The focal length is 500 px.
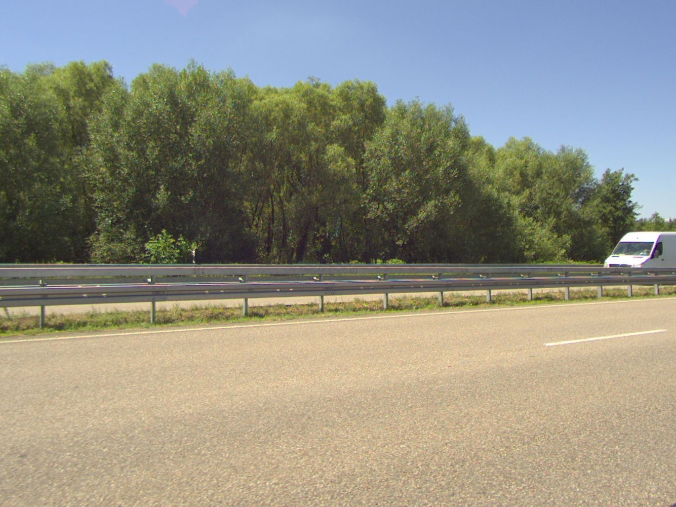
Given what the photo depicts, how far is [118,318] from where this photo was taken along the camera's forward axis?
9248mm

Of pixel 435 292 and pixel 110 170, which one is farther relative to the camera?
pixel 110 170

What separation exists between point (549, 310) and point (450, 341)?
18.2 ft

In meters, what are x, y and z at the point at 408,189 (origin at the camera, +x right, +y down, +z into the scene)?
(4.77, -4.25, 34.58)

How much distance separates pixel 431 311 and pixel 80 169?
2856cm

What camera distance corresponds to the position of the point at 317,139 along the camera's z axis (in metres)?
37.2

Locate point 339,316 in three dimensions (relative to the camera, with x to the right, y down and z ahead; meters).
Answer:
(0.00, 1.25, 10.35)

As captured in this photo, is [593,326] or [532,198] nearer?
[593,326]

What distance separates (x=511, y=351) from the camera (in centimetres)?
746

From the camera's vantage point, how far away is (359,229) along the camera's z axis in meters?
41.3

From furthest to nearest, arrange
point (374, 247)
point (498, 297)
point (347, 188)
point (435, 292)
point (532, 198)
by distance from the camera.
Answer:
point (532, 198), point (374, 247), point (347, 188), point (498, 297), point (435, 292)

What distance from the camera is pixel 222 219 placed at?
32.9m

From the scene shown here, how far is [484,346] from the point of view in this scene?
778cm

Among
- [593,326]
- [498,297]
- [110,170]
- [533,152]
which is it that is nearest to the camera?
[593,326]

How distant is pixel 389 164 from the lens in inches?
1407

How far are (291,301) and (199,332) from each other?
4298 millimetres

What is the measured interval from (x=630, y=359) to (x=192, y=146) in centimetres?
2438

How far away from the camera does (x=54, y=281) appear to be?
898 cm

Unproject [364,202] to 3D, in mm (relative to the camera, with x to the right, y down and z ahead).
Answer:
(2265, -4306, 44117)

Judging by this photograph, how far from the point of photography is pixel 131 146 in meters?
26.6

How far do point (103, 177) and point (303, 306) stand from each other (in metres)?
21.5

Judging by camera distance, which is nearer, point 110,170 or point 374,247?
point 110,170

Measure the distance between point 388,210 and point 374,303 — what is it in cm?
2576
